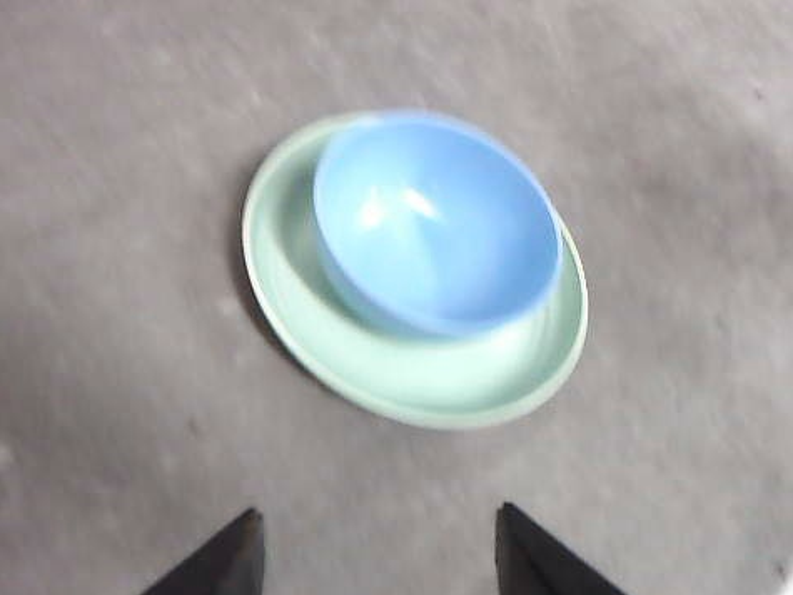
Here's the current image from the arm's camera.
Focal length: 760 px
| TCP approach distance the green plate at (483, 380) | 28 centimetres |
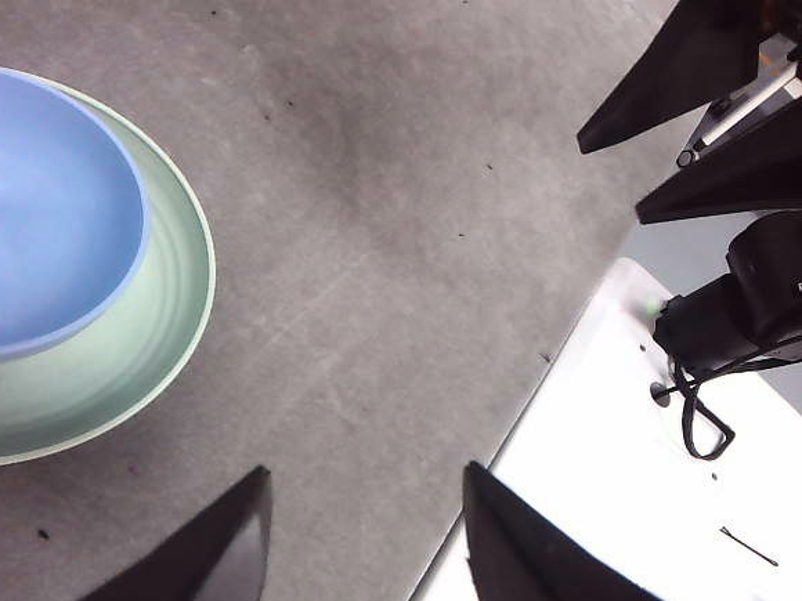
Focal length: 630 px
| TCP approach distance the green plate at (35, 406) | 12 centimetres |
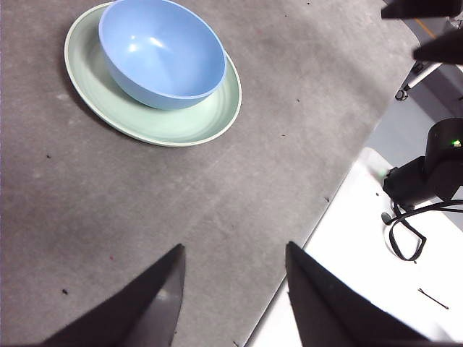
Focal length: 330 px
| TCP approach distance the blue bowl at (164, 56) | 33 centimetres |
